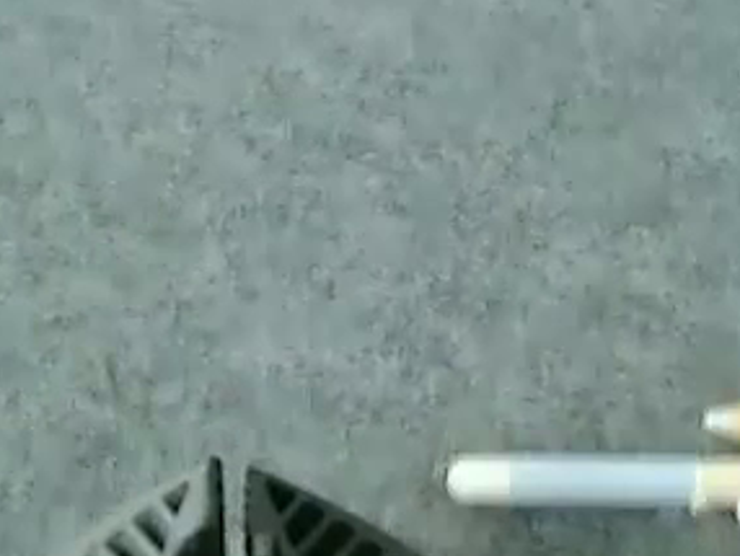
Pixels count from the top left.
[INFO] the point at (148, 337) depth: 31.9cm
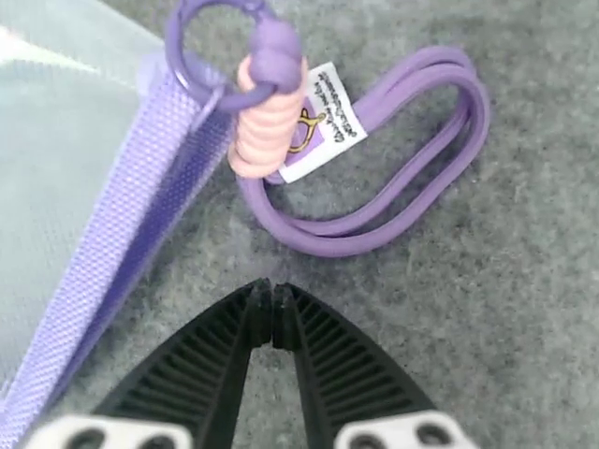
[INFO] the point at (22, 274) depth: 13.1cm
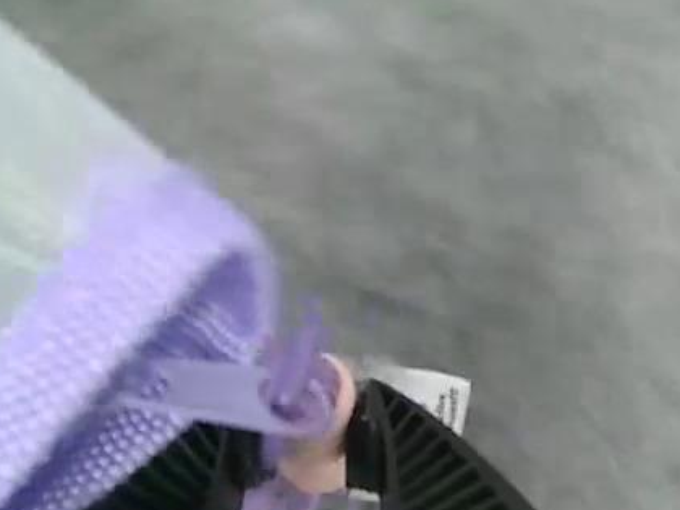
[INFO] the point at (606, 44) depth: 23.6cm
